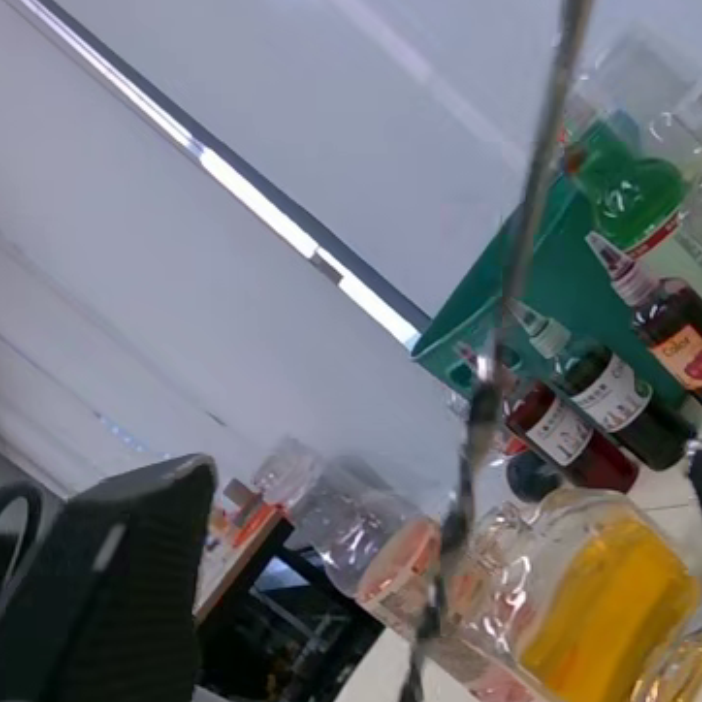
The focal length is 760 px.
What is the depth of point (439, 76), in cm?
100.2
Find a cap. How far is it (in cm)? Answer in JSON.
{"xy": [635, 284], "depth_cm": 41.5}
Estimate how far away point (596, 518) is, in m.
0.34
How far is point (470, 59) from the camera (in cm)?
95.2
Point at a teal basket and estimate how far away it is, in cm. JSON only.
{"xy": [569, 289], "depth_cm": 49.1}
